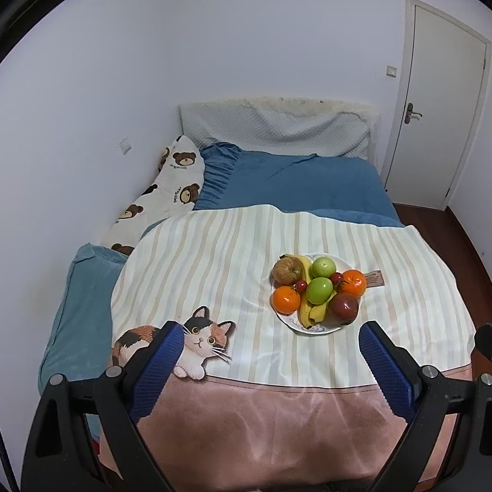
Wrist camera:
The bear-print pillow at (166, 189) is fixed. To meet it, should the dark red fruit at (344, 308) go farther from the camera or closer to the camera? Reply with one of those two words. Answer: farther
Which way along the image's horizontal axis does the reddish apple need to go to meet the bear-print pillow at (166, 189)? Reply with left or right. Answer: left
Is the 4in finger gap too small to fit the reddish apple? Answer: Nope.
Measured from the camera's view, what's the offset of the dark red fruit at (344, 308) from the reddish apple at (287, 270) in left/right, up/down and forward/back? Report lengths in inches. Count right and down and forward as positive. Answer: 4.0, 2.7, -2.8
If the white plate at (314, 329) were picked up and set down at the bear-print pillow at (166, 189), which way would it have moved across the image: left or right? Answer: left
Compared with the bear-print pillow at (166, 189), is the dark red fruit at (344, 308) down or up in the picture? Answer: down
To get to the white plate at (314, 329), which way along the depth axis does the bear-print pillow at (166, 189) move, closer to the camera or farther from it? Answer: closer
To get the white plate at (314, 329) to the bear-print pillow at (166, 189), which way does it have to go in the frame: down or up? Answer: up
